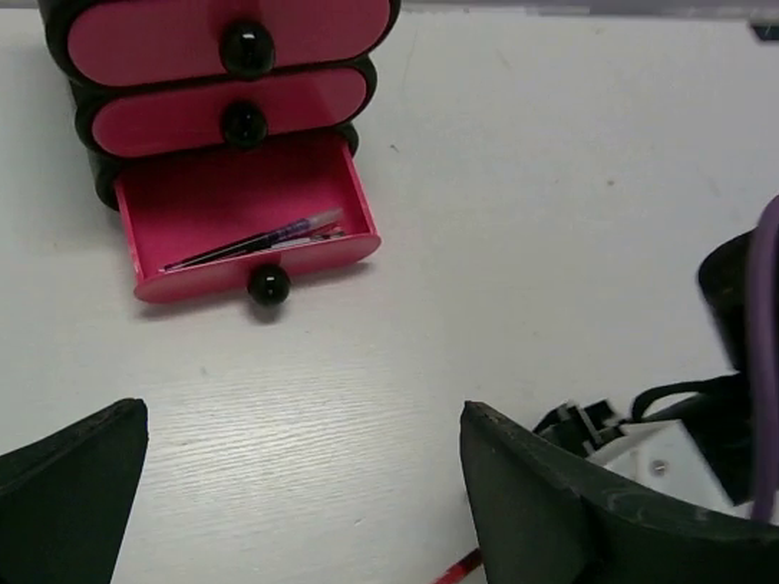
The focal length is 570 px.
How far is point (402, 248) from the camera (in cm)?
45.5
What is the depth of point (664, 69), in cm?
59.5
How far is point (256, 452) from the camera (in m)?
0.38
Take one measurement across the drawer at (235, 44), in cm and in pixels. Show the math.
Real span: about 18.5 cm
Endpoints: (48, 44), (378, 44)
Apparent span = 378 - 48 = 330 px
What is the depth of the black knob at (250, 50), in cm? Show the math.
Real span: about 2.9 cm
Endpoints: (220, 50), (274, 50)
Apparent span = 274 - 220 = 54 px
Depth = focal length * real span / apparent span = 570 * 2.9 / 54 = 30.6 cm
